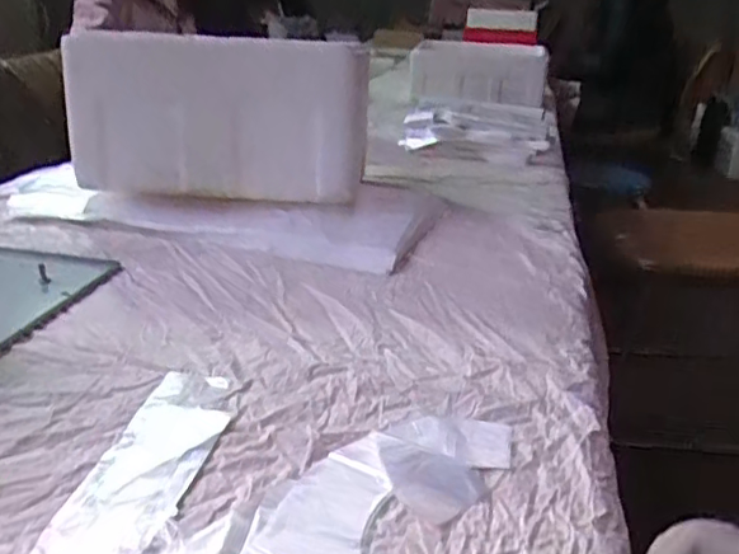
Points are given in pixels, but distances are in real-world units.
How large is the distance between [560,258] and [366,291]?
298 mm

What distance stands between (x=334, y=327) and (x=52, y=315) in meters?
0.323

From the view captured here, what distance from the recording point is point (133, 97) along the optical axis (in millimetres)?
1066

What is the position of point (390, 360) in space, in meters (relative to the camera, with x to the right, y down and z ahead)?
(0.021, 0.085, 0.729)

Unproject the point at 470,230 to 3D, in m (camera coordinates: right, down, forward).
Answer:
(0.150, -0.069, 1.058)

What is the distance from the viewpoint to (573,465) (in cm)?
58.5

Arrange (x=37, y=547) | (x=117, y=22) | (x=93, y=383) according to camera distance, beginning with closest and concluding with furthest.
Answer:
(x=37, y=547) → (x=93, y=383) → (x=117, y=22)

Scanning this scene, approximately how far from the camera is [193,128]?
3.511 ft

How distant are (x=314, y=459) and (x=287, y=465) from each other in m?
0.022

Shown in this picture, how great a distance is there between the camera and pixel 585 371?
0.725m

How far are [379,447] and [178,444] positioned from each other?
169 millimetres

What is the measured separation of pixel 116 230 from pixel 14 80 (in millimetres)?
1106

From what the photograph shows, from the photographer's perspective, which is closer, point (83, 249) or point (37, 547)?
point (37, 547)

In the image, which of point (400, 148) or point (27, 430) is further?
point (400, 148)

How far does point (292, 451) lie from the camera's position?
0.594 m

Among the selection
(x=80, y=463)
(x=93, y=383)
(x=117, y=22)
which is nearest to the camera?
(x=80, y=463)

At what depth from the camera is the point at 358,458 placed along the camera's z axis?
58.1 centimetres

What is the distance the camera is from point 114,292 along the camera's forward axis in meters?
0.867

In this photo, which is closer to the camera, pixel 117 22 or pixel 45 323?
pixel 45 323

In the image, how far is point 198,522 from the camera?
518 millimetres

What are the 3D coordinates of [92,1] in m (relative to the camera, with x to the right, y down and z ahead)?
(-0.624, -0.618, 1.611)

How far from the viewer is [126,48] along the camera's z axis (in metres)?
1.055

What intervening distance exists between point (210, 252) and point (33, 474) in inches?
17.39
